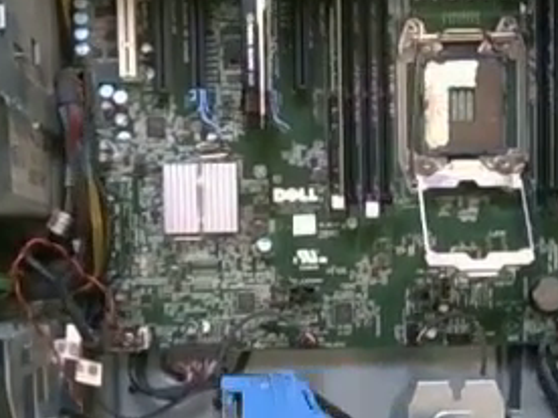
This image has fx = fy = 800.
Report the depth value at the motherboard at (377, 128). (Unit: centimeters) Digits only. 50.5
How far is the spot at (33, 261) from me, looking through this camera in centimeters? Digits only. 40.5
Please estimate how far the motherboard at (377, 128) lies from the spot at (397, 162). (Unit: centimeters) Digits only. 2.4
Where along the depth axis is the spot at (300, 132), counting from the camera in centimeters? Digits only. 50.4
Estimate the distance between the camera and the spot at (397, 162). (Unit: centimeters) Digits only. 50.6
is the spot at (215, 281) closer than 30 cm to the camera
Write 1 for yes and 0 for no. 0
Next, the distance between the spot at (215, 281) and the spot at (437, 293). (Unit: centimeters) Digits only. 13.8
